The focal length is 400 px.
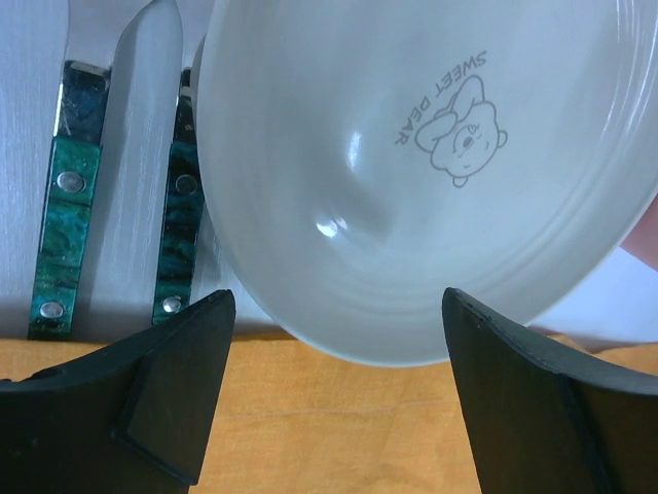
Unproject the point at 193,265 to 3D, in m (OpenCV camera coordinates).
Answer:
(-0.049, 0.006, 0.141)

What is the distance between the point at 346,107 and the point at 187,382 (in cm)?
10.1

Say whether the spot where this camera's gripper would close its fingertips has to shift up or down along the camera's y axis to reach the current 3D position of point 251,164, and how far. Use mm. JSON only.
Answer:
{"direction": "up", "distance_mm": 48}

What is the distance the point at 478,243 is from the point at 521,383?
0.376ft

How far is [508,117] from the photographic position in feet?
0.539

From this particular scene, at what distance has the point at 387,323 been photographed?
19.3 centimetres

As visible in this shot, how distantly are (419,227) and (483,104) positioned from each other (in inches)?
2.18

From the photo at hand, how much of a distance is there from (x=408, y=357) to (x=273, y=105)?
0.121m

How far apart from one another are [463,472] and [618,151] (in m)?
0.237

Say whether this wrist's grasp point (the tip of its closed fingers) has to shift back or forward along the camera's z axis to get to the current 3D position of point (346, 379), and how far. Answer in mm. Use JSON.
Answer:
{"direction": "forward", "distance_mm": 53}

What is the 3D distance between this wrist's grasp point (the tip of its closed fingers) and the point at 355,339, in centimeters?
3.7

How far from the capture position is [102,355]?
8.6cm

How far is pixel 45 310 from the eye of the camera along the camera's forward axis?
130 mm

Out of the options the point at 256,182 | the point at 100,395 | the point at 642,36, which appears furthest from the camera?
the point at 642,36

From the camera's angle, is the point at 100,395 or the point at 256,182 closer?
the point at 100,395

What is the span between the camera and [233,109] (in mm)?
128

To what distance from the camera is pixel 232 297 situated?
149mm

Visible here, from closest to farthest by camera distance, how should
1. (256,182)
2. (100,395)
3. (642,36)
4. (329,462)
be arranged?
(100,395) < (256,182) < (642,36) < (329,462)

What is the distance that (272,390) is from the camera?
0.188 metres

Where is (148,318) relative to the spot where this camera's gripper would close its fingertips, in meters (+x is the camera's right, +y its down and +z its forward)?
(-0.071, 0.008, 0.002)

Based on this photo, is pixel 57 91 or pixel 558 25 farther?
pixel 558 25

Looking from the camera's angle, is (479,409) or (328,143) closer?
(479,409)

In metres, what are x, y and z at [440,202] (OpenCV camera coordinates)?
(0.046, -0.020, 0.173)

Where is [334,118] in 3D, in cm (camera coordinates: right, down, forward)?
(0.0, -4.5, 14.0)

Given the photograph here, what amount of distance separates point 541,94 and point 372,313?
0.389 ft

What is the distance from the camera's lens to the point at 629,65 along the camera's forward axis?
0.173 m

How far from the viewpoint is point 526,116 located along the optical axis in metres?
0.167
